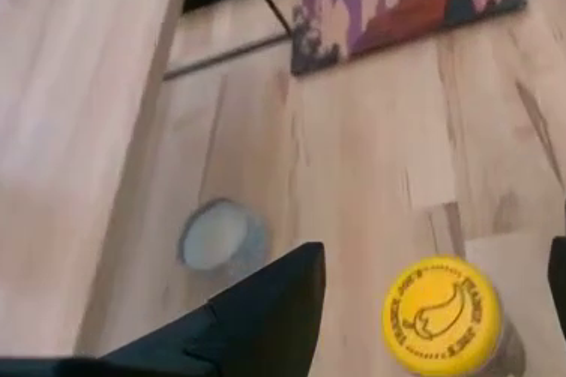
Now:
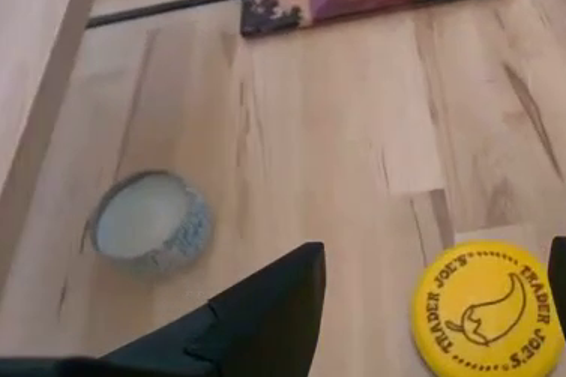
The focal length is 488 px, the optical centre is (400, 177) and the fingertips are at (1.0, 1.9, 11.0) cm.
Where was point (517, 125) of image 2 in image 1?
[525, 138]
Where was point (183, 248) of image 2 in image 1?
[246, 261]
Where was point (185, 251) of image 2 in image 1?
[248, 263]
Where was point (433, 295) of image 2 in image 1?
[396, 300]
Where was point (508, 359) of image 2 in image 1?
[445, 350]
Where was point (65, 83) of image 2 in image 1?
[152, 129]
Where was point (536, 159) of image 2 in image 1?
[541, 170]
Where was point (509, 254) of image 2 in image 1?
[456, 267]
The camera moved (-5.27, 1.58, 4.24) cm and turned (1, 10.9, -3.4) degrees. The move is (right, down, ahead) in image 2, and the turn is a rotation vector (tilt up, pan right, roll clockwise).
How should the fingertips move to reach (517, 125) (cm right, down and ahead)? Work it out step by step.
Match in image 1: (525, 138)
Lens distortion: small
Without the rotation = (525, 138) rotated by (-1, -10.9, 3.4) degrees = (431, 152)
Parallax in x = 431 - 517 = -86 px
Pixels from centre = 431 - 400 = 31 px
Depth = (focal length · move right - pixels from centre · move ahead) / parallax = (488 · (-5.27) - 31 · 4.24) / (-86) = (-2571.76 - 131.44) / (-86) = -2703.2 / (-86) = 31.4 cm
Right of the camera = (x - centre x) · depth / focal length = (517 - 400) · 31.4 / 488 = 7.5 cm
Down from the camera = (y - centre y) · depth / focal length = (125 - 177) · 31.4 / 488 = -3.3 cm
From the fingertips = (right, down, depth) - fingertips = (7.5, -3.3, 31.4) - (1.0, 1.9, 11.0) = (6.5, -5.2, 20.4) cm
Would the fingertips close on that exact spot? no
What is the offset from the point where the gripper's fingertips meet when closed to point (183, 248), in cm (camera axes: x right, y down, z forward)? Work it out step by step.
Match in image 1: (246, 261)
Lens distortion: small
Without the rotation = (246, 261) rotated by (-1, -10.9, 3.4) degrees = (130, 264)
Parallax in x = 130 - 183 = -53 px
Pixels from centre = 130 - 400 = -270 px
Depth = (focal length · move right - pixels from centre · move ahead) / parallax = (488 · (-5.27) - (-270) · 4.24) / (-53) = (-2571.76 - (-1144.8)) / (-53) = -1426.96 / (-53) = 26.9 cm
Right of the camera = (x - centre x) · depth / focal length = (183 - 400) · 26.9 / 488 = -12.0 cm
Down from the camera = (y - centre y) · depth / focal length = (248 - 177) · 26.9 / 488 = 3.9 cm
From the fingertips = (right, down, depth) - fingertips = (-12.0, 3.9, 26.9) - (1.0, 1.9, 11.0) = (-13.0, 2.0, 15.9) cm
Would the fingertips close on that exact spot? no
